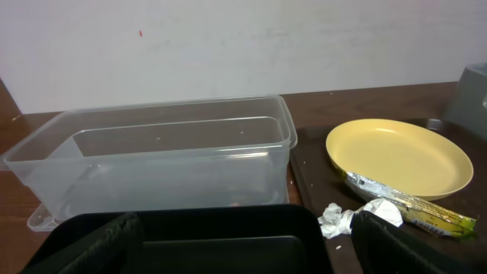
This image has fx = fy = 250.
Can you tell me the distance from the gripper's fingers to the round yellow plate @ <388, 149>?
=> around 36.5 cm
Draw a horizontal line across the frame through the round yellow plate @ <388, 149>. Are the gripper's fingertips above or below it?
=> below
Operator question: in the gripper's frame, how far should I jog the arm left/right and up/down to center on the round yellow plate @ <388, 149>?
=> 22.3 cm right, 11.3 cm down
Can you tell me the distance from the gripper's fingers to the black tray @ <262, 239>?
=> around 19.0 cm
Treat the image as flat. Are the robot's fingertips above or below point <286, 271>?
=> above
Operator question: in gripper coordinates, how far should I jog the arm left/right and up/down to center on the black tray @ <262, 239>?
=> 1.9 cm right, 14.5 cm down
